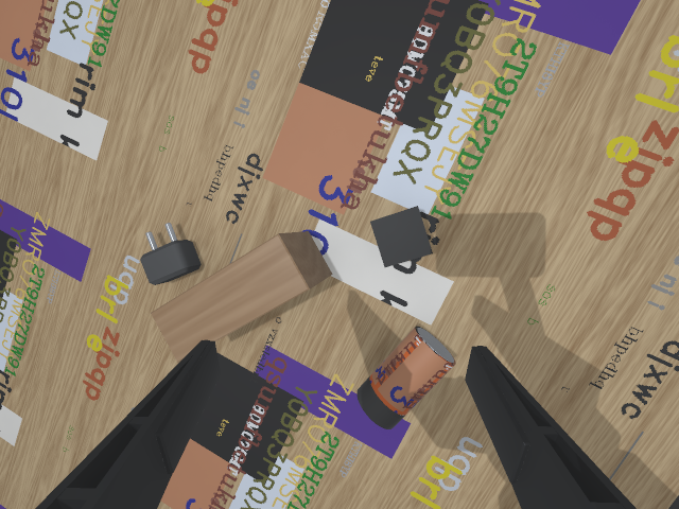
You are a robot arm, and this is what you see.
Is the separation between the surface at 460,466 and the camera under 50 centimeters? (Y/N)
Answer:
Y.
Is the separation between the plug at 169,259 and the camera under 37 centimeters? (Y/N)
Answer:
Y.
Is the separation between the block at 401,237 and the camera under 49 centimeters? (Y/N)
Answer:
Y.
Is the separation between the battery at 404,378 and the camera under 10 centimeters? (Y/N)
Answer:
N.
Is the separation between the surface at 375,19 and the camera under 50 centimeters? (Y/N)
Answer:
Y.
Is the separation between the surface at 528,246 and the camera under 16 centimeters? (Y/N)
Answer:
N.
